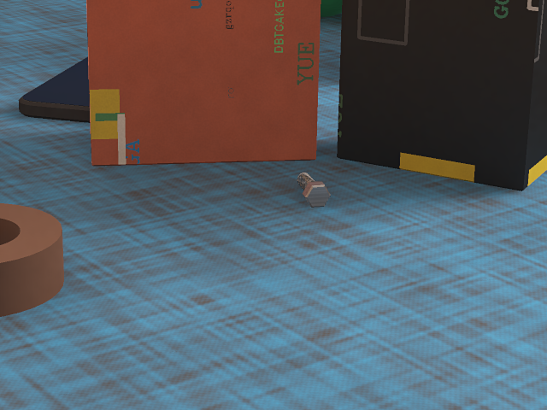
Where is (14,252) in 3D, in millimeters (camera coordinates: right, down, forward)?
(-86, 16, 450)

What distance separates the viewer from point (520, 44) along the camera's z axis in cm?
55.6

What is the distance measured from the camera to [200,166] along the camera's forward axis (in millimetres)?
599

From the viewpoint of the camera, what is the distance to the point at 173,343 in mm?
431

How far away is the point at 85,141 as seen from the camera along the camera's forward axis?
2.070ft

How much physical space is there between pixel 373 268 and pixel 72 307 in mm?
110

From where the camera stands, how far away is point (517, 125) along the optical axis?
1.859 feet

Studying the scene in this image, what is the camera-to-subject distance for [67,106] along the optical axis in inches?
25.93

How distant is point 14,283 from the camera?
44.7 centimetres

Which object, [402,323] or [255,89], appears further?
[255,89]

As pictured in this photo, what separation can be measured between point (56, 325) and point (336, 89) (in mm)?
319

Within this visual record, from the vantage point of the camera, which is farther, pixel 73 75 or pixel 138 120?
pixel 73 75

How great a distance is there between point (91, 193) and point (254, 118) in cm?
8.2

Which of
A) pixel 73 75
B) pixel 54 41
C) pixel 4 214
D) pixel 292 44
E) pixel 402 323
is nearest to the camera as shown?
pixel 402 323

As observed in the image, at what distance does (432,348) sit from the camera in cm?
43.1

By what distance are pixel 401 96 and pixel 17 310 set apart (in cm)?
21.3

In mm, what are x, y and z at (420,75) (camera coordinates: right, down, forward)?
(62, -55, 581)
